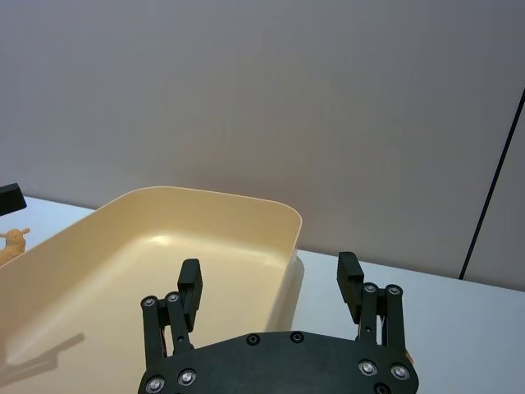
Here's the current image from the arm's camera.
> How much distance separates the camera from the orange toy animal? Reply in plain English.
The orange toy animal has a depth from the camera of 37.9cm.
